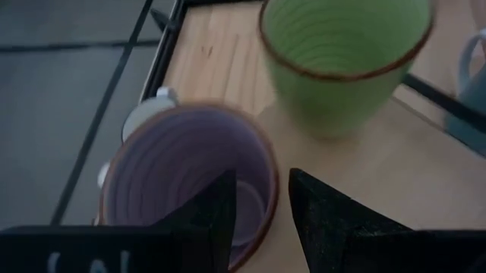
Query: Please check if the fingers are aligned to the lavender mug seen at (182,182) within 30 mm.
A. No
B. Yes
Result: A
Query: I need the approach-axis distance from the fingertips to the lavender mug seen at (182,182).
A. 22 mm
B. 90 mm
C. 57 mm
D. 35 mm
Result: D
